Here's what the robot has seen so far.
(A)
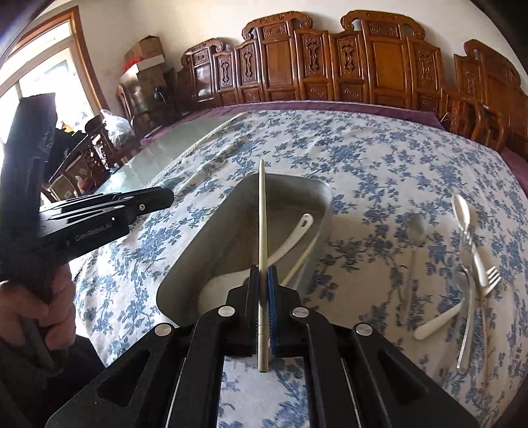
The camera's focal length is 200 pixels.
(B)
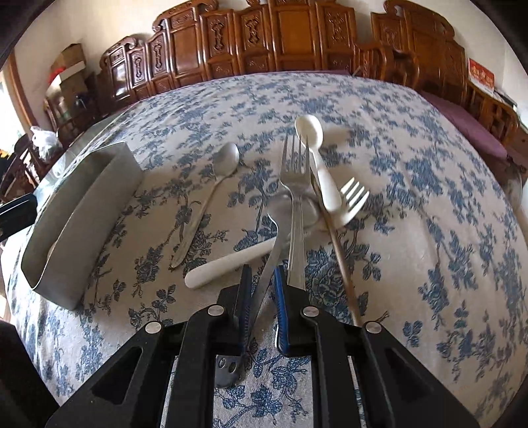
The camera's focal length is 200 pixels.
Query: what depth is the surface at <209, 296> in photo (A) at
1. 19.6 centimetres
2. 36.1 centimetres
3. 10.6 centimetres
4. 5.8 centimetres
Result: 1
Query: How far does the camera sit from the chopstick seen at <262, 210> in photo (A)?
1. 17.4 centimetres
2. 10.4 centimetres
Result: 1
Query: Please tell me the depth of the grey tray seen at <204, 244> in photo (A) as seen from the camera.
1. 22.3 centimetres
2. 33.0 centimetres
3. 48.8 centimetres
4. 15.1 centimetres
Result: 1
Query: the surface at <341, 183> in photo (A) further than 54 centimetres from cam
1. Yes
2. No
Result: 2
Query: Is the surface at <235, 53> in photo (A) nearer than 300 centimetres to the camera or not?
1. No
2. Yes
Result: 2
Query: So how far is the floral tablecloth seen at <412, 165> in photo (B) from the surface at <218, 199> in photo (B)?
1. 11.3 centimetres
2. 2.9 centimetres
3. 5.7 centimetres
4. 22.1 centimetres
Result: 4
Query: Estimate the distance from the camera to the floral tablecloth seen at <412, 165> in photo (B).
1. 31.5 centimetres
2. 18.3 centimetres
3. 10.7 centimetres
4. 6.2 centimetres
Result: 2
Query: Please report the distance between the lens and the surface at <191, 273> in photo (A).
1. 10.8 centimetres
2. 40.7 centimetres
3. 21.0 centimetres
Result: 3
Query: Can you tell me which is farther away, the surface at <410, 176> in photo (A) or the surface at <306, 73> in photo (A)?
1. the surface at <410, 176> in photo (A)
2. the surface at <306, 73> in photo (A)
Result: 2
